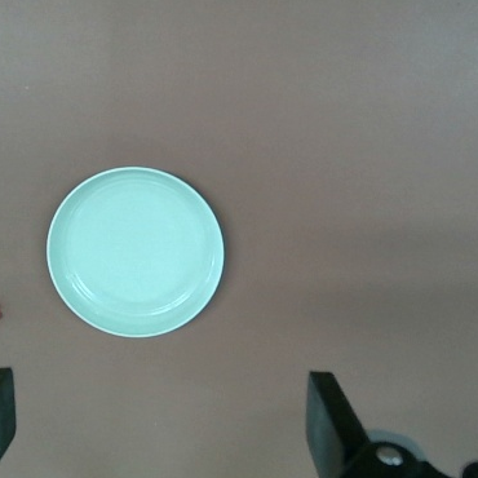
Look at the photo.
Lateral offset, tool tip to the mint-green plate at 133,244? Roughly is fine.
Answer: left by 0.06 m
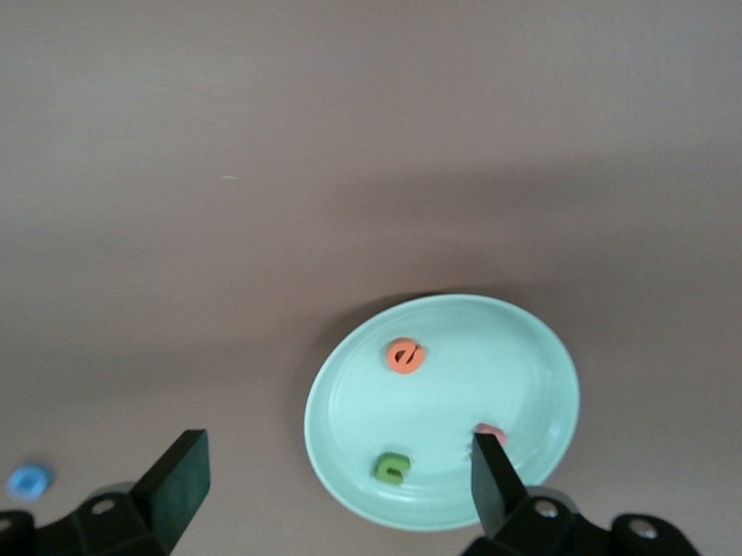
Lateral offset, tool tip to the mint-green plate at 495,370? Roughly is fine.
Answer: right by 0.10 m
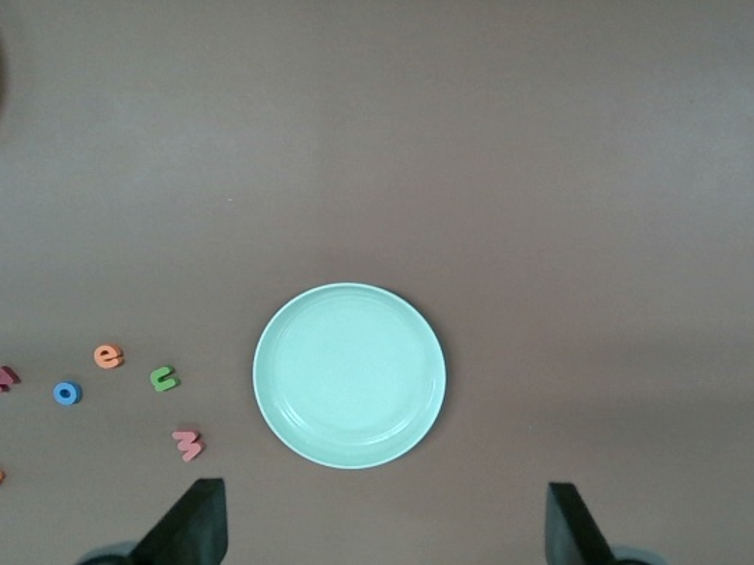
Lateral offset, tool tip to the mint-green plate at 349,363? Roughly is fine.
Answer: left by 0.07 m
